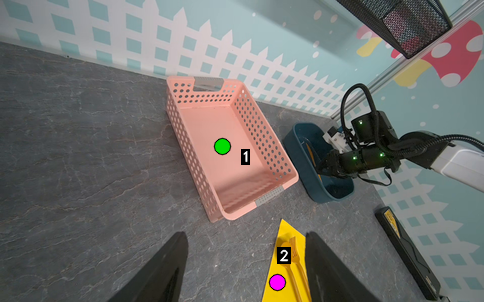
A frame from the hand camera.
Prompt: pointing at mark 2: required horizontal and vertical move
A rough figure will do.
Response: 7 cm to the right and 28 cm down.

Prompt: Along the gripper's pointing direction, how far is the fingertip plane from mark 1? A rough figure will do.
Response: 32 cm.

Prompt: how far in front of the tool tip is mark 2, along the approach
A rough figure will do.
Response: 12 cm.

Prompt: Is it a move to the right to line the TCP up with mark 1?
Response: No.

